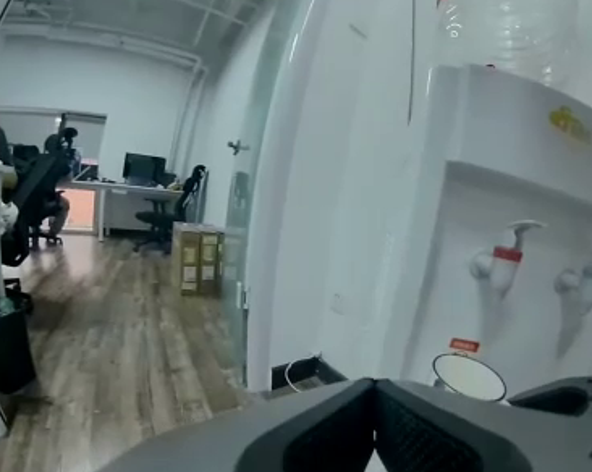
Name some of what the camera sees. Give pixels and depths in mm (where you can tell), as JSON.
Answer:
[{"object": "cup", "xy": [468, 377], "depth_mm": 178}, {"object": "red tap", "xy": [508, 254], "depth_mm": 147}, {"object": "glass partition", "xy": [249, 175]}]

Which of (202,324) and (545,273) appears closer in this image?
(545,273)

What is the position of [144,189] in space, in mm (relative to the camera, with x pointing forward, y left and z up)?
(3226, 2038, 630)

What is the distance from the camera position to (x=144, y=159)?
3.413m

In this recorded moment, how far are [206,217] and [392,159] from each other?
256.9 cm

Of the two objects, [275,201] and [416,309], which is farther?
[275,201]

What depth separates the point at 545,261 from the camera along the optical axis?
168 millimetres

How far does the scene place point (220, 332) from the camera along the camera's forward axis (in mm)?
1277

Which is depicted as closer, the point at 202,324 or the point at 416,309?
the point at 416,309

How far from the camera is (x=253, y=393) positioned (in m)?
0.830

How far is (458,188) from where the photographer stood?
0.190m

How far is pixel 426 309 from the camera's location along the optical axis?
216 millimetres

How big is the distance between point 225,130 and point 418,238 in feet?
9.088

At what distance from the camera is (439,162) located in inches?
7.09

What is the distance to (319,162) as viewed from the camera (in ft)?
2.719

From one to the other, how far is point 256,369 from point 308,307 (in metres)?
0.299

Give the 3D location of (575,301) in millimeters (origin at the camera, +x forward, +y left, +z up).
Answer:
(153, -305, -68)

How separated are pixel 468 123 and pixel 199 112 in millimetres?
4449
